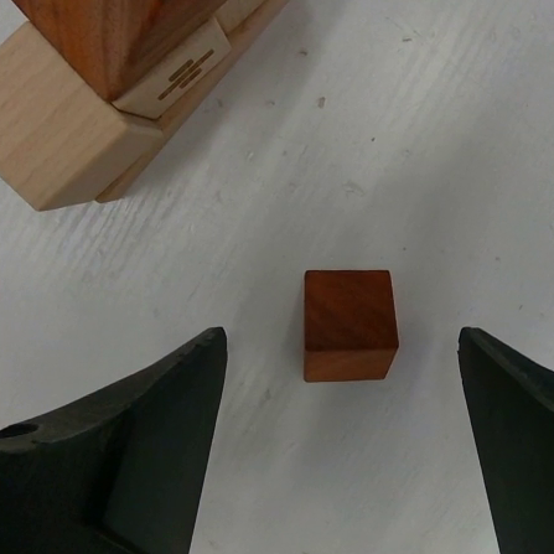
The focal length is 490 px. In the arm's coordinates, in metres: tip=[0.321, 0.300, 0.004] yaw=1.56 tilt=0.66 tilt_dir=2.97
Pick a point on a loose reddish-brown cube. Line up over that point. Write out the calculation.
Loose reddish-brown cube: pixel (350, 322)
Going straight down, the gripper lands at: (346, 326)
Gap right in the picture ~ 0.001 m
Gap up in the picture ~ 0.001 m
Picture right, in the arm's axes = (cos(yaw), sin(yaw)) = (cos(1.56), sin(1.56)) = (0.011, 1.000)
Picture up, in the arm's axes = (-sin(yaw), cos(yaw)) = (-1.000, 0.011)
Move = gap right * picture right + gap up * picture up = 0.001 * (0.011, 1.000) + 0.001 * (-1.000, 0.011) = (-0.001, 0.001) m
New position = tip + move = (0.321, 0.300) + (-0.001, 0.001) = (0.320, 0.301) m
Length of the move = sqrt((-0.001)**2 + 0.001**2) = 0.001 m
Lined up to begin with (within 0.02 m)? 0.001 < 0.02, so yes
